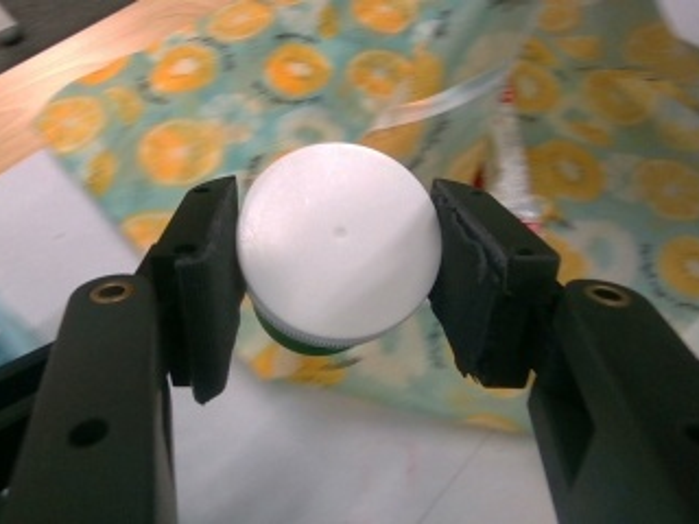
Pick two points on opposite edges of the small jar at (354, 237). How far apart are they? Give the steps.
Actual size ~ 4.4 cm
Edge pixels: (243, 275), (433, 211)
Size in the image = sqrt((433 - 243)**2 + (275 - 211)**2) = 200 px
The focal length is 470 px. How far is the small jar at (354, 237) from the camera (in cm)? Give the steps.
Distance = focal length * actual size / size in the image = 470 * 4.4 / 200 = 10.3 cm
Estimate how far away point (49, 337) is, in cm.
24.3
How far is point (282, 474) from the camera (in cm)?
22.2
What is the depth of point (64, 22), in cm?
123.1
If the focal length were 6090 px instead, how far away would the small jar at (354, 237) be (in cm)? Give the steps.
Distance = focal length * actual size / size in the image = 6090 * 4.4 / 200 = 134.0 cm
